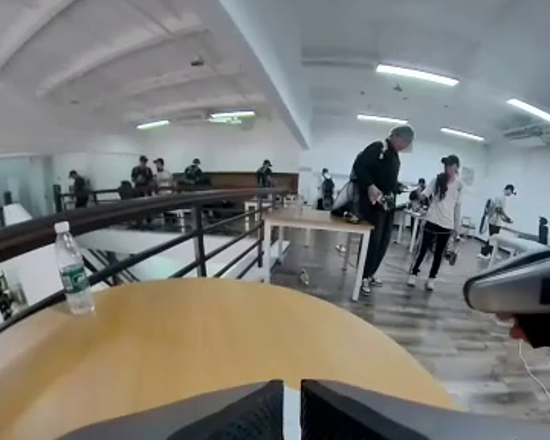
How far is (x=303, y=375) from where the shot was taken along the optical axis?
333 millimetres

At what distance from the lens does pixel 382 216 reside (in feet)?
6.675

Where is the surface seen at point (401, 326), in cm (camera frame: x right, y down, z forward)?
(105.0, 85.0, 160.7)

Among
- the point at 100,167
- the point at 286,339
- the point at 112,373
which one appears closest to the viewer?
the point at 112,373

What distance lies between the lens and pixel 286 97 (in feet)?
9.370

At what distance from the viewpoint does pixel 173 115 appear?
5599 mm

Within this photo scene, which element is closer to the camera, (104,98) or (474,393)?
(474,393)

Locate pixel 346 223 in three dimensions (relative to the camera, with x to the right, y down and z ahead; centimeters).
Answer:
(61.8, 2.3, 196.9)

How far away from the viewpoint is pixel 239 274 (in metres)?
2.043

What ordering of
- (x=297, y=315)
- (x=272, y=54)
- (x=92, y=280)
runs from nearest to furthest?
(x=297, y=315)
(x=92, y=280)
(x=272, y=54)

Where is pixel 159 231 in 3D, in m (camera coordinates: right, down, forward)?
(-2.051, 0.152, 3.922)

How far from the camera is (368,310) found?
1.839 m

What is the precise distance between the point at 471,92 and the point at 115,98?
7229mm

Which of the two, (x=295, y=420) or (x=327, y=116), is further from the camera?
(x=327, y=116)

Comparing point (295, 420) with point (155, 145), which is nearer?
point (295, 420)

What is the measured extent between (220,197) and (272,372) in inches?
50.31

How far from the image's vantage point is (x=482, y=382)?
92.5 cm

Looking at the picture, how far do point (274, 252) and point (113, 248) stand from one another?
10.856ft

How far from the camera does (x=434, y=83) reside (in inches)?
138.67

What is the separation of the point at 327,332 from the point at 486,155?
6.954 meters

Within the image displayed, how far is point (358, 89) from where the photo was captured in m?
4.387

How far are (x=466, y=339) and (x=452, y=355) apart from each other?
311mm

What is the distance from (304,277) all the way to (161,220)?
3.296 metres
